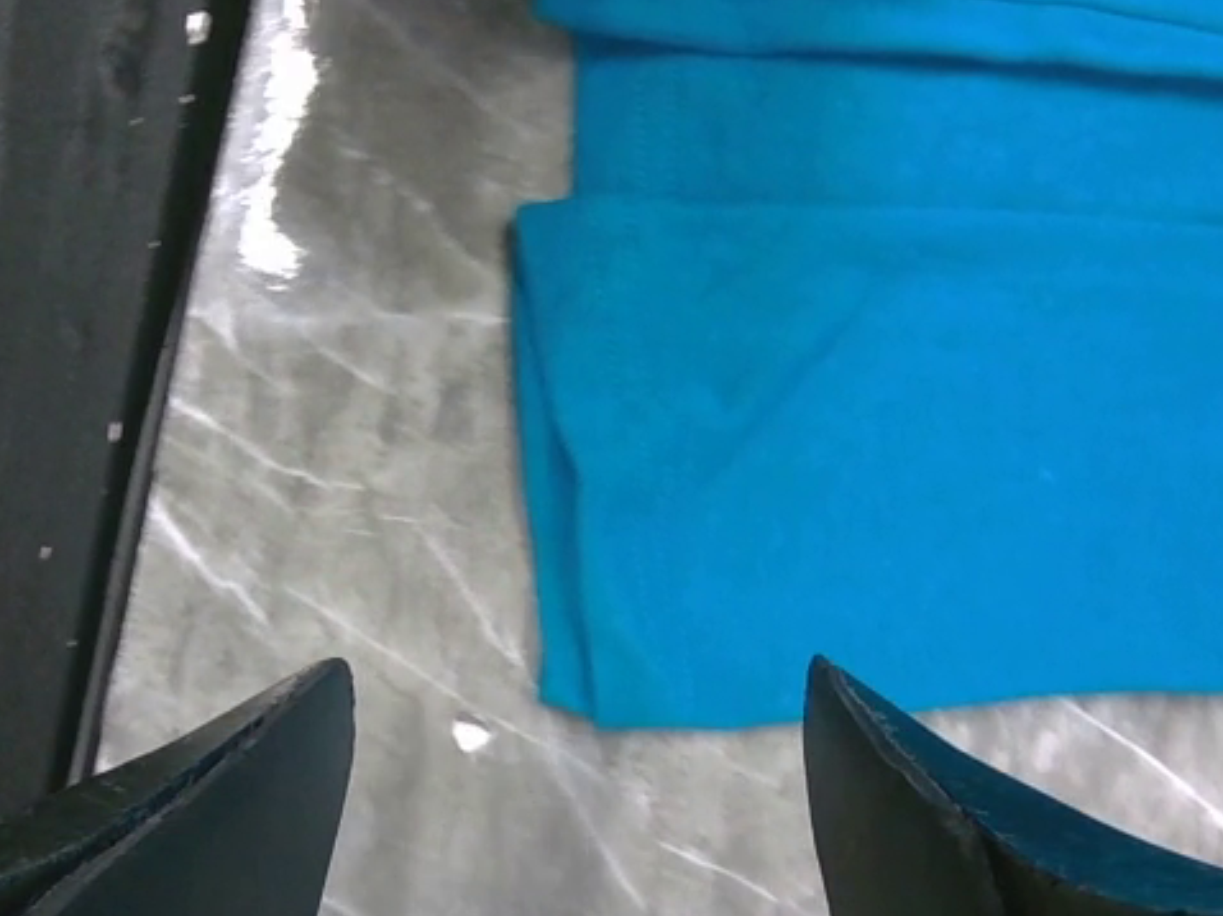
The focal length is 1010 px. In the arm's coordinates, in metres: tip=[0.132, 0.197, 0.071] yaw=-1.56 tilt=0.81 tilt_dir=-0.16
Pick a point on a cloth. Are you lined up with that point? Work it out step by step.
Cloth: pixel (960, 298)
Going straight down, the gripper lands at: (535, 627)
Error right in the picture ≈ 0.094 m
Error up in the picture ≈ 0.071 m
Picture right, in the arm's axes = (cos(yaw), sin(yaw)) = (cos(-1.56), sin(-1.56)) = (0.011, -1.000)
Picture up, in the arm's axes = (-sin(yaw), cos(yaw)) = (1.000, 0.011)
Move = error right * picture right + error up * picture up = 0.094 * (0.011, -1.000) + 0.071 * (1.000, 0.011) = (0.072, -0.093) m
New position = tip + move = (0.132, 0.197) + (0.072, -0.093) = (0.204, 0.104) m
Length of the move = sqrt(0.072^2 + (-0.093)^2) = 0.118 m
Lined up (within 0.02 m)? 0.118 >= 0.02, so no
